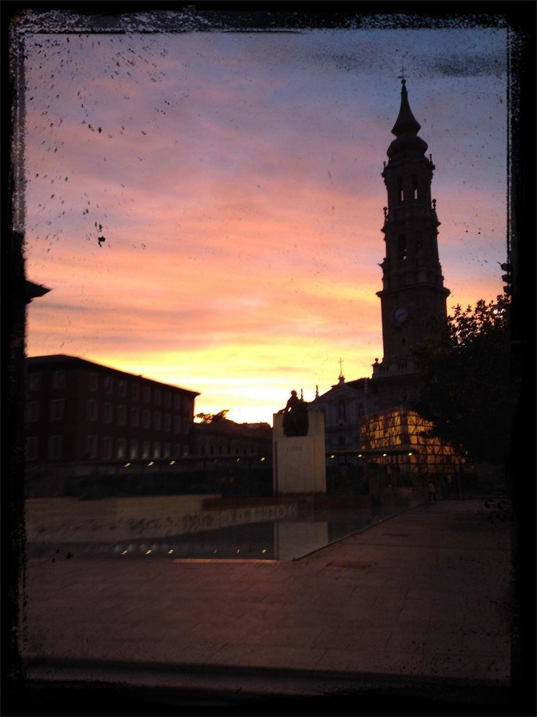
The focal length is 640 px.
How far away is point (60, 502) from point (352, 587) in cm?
1125

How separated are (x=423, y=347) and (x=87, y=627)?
21.4 m

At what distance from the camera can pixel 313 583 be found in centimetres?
911

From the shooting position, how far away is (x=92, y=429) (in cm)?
988

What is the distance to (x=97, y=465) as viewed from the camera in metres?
16.3

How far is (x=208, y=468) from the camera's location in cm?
4241

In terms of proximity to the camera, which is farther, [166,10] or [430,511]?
[430,511]

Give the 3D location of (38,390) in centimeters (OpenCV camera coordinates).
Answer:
(-304, 42, 841)

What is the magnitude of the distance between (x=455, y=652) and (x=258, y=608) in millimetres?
2572

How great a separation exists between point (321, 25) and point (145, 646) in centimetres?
576

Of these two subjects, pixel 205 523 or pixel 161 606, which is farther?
pixel 205 523

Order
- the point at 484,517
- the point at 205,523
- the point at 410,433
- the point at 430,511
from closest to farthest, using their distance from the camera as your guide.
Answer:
1. the point at 205,523
2. the point at 484,517
3. the point at 430,511
4. the point at 410,433

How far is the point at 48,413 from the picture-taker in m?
8.48

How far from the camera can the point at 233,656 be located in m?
5.98

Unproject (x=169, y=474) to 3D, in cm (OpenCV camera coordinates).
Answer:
(-618, 719, 3966)

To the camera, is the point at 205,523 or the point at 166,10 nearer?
the point at 166,10

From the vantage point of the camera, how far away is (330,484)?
30.3m

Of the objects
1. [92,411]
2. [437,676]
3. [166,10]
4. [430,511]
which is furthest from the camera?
[430,511]

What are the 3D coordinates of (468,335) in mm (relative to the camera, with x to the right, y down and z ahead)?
(6816, -791, 21719)

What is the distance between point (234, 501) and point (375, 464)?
86.3 feet

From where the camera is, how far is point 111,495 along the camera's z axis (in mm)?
27844

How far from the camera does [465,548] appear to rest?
42.8ft

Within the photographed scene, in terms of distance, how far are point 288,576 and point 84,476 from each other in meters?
13.7
